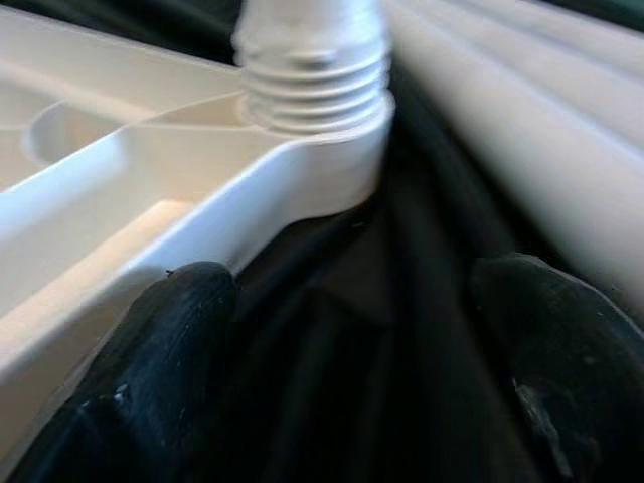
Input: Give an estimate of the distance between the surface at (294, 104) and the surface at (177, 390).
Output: Estimated: 86 mm.
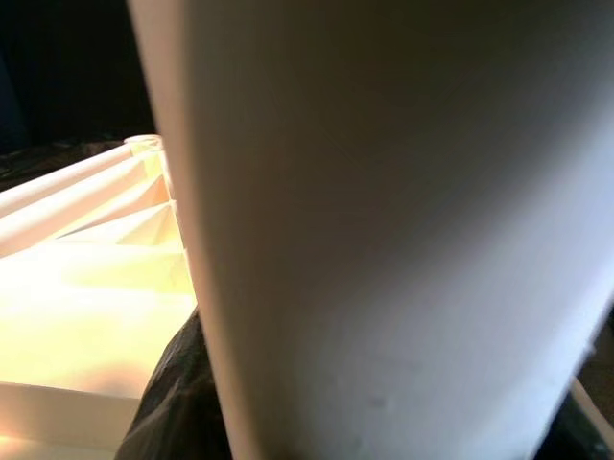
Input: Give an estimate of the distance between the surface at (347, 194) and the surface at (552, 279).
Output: Estimated: 33 mm.
